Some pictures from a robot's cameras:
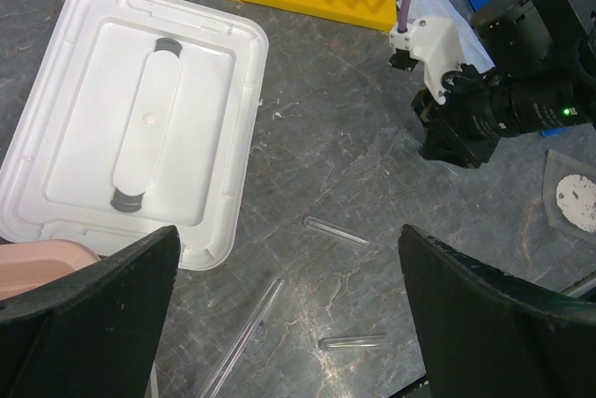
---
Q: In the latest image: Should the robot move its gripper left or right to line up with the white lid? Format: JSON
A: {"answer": "left"}
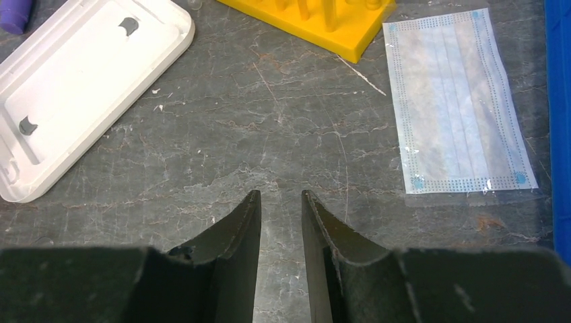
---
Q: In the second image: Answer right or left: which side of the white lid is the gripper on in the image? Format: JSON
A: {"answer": "right"}
